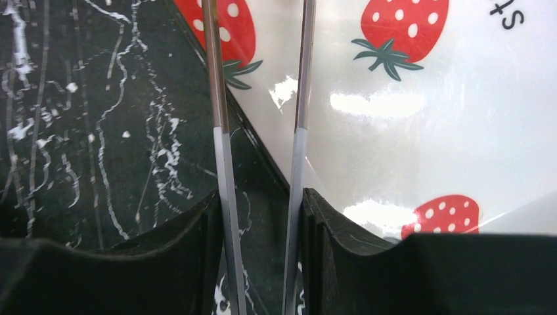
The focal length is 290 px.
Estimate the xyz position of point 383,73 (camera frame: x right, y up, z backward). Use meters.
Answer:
(0.063, 0.052, -0.171)

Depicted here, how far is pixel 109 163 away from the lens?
0.20 metres

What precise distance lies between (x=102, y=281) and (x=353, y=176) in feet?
0.52

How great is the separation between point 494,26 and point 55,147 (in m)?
0.30

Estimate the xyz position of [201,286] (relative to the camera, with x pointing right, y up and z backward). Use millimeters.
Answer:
(-27, -44, -98)

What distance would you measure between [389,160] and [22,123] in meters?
0.26

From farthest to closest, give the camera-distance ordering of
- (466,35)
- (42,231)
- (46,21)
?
(42,231) > (46,21) > (466,35)

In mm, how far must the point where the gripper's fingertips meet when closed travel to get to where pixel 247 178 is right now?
48

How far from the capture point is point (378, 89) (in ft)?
0.57

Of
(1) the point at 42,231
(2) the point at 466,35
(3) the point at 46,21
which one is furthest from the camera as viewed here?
(1) the point at 42,231

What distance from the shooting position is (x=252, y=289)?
0.21 metres

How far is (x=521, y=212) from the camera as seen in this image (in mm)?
176

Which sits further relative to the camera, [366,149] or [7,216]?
[7,216]

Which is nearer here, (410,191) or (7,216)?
(410,191)

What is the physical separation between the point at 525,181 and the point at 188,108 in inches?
8.60

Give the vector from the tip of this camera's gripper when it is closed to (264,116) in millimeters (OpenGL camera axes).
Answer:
(-1, 44, -28)

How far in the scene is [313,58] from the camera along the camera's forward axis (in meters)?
0.17

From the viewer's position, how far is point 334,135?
18.1 centimetres

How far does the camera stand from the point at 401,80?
0.17 m

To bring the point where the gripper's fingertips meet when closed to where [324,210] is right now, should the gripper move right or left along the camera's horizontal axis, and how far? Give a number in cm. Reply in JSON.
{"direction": "right", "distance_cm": 2.5}

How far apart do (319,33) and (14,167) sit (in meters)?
0.24

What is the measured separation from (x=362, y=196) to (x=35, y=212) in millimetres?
244

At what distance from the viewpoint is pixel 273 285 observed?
0.21 metres

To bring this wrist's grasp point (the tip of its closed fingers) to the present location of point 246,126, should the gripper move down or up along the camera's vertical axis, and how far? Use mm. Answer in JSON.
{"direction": "up", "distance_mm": 38}

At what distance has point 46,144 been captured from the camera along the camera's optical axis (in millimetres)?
205

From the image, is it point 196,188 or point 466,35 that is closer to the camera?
point 466,35

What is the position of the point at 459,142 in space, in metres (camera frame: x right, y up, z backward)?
(0.111, 0.011, -0.174)
